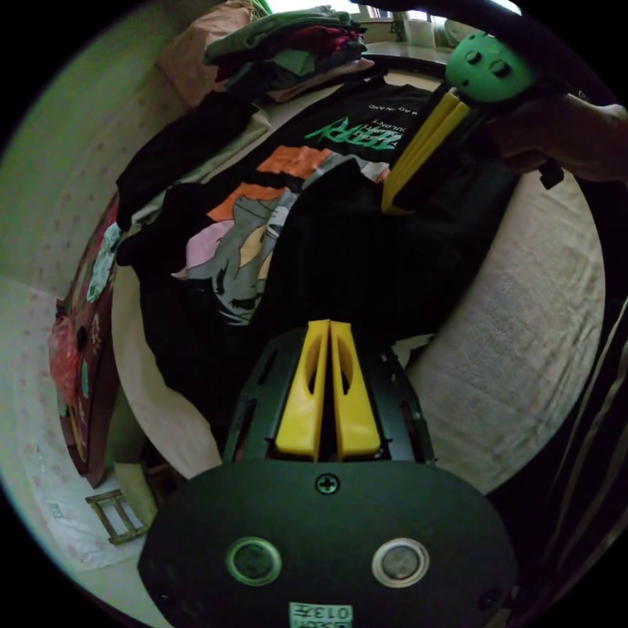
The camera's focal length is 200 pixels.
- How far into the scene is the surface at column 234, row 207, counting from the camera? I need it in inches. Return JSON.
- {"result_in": 12.3}
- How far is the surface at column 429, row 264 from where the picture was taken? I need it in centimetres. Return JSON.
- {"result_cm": 16.4}
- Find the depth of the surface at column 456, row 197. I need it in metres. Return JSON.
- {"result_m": 0.187}
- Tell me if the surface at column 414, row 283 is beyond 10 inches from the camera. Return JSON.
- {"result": false}
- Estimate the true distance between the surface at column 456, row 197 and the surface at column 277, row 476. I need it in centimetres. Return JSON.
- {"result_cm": 29.7}
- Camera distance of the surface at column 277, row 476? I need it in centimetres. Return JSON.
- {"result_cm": 4.5}
